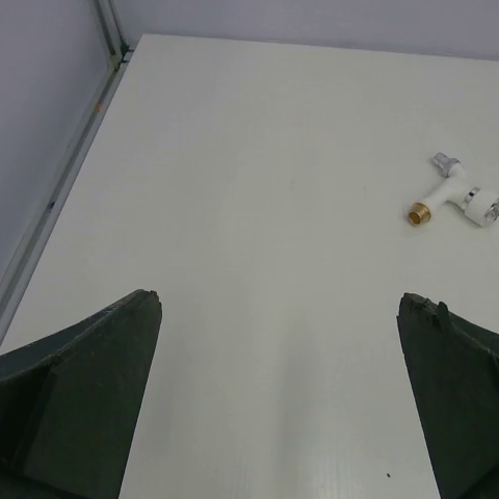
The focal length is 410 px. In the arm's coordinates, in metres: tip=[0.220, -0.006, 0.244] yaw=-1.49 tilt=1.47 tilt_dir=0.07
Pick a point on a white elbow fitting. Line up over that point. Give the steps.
White elbow fitting: at (481, 205)
Going straight down, the gripper lands at: (271, 425)
Offset right in the picture ≈ 0.225 m
Offset up in the picture ≈ 0.218 m
Picture right, in the arm's axes = (cos(yaw), sin(yaw)) = (cos(-1.49), sin(-1.49)) = (0.081, -0.997)
Picture up, in the arm's axes = (-sin(yaw), cos(yaw)) = (0.997, 0.081)
Move = offset right · picture right + offset up · picture up = 0.225 · (0.081, -0.997) + 0.218 · (0.997, 0.081) = (0.236, -0.207) m
New position = tip + move = (0.220, -0.006) + (0.236, -0.207) = (0.456, -0.213) m
Length of the move = √(0.236² + (-0.207)²) = 0.314 m
Already lined up (within 0.02 m)? 0.314 ≥ 0.02, so no
